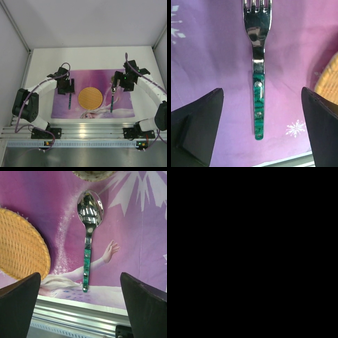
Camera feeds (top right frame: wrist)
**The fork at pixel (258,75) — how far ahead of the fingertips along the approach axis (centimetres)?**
About 2.2 centimetres.

